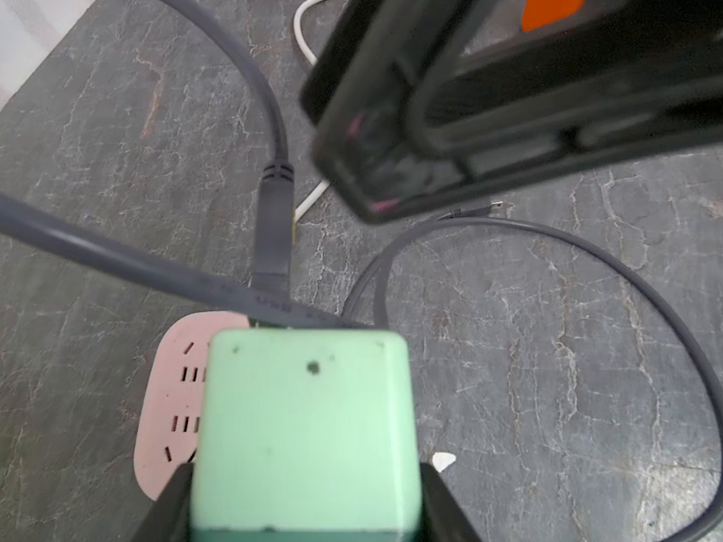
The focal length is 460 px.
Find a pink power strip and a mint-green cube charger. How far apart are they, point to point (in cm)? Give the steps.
Pink power strip: at (174, 393), depth ≈ 25.9 cm
Mint-green cube charger: at (306, 501), depth ≈ 7.3 cm
Gap in the image plane ≈ 8.7 cm
Depth gap = 25.9 − 7.3 = 18.6 cm
Total distance = √(gap in the image plane² + depth gap²) = √(8.7² + 18.6²) = 20.5 cm
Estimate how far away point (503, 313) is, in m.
0.281
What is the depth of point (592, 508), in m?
0.227
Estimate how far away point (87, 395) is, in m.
0.296
